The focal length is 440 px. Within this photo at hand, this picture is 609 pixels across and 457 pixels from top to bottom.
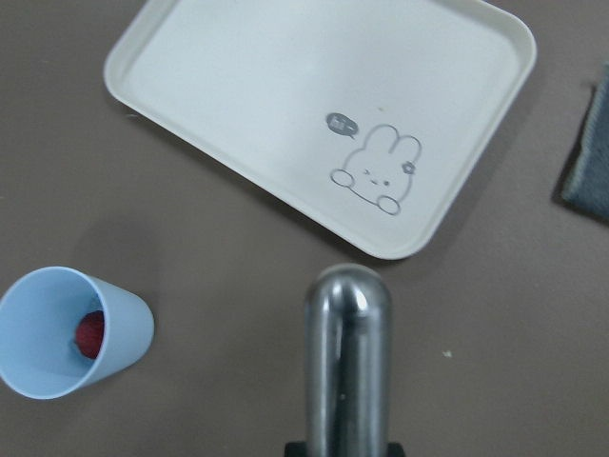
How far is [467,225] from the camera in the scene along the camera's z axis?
1.074 ft

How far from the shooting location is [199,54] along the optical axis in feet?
1.255

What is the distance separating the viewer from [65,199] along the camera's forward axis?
37.0cm

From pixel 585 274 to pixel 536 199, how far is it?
0.063 m

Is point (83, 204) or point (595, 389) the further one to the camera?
point (83, 204)

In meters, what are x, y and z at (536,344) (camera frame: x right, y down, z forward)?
(0.160, 0.081, 0.305)

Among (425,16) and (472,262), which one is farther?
(425,16)

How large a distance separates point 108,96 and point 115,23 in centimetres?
7.3

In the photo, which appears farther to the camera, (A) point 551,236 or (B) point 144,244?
(B) point 144,244

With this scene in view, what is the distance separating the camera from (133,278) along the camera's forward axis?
13.75 inches

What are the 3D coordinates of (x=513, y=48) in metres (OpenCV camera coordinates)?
(0.165, -0.142, 0.348)

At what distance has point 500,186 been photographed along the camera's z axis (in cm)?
33.0

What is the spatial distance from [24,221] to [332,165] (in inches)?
10.37

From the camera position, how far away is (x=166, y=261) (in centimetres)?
34.9

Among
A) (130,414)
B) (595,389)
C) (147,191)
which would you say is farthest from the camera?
(147,191)

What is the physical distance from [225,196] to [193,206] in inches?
1.09

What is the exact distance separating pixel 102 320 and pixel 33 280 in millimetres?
52

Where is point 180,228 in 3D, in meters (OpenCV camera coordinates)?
(-0.101, 0.001, 0.353)

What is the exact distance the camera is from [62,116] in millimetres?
387

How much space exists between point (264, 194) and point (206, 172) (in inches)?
2.08

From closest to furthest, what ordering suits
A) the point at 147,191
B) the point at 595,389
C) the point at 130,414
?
the point at 595,389
the point at 130,414
the point at 147,191

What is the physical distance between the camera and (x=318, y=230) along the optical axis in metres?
0.340

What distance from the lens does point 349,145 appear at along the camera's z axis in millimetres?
350
